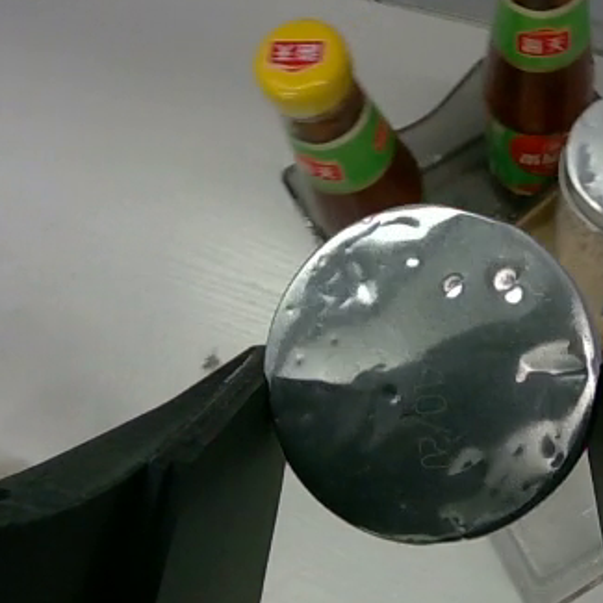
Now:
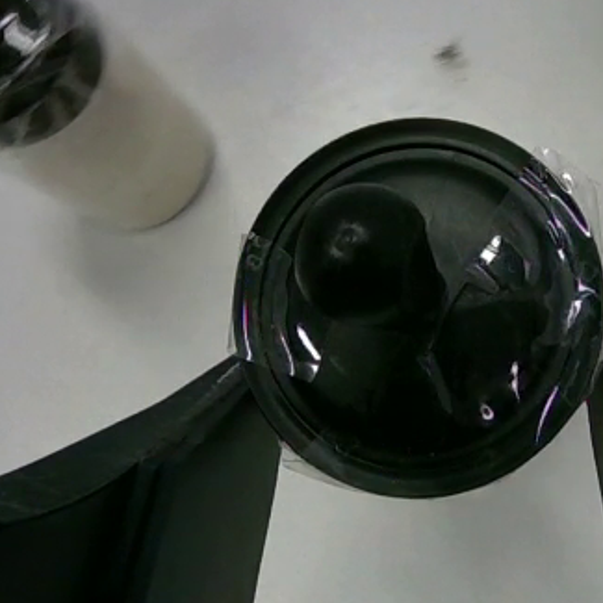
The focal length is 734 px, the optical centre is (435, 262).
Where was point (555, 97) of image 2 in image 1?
hidden
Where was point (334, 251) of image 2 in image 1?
moved
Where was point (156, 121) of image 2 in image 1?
out of view
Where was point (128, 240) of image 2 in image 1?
hidden
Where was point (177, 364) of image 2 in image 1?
out of view
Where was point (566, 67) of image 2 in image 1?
hidden
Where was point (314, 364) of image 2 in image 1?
moved
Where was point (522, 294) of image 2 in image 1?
moved
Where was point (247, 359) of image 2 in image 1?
on the gripper
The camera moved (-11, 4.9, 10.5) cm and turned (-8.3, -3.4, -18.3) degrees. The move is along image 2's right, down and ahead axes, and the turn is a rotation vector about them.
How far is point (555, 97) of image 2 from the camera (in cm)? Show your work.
In image 1: hidden, so can't triangulate
Estimated depth ≈ 30.7 cm
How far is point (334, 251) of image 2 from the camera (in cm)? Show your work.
In image 1: it moved, so can't triangulate
Estimated depth ≈ 8.9 cm
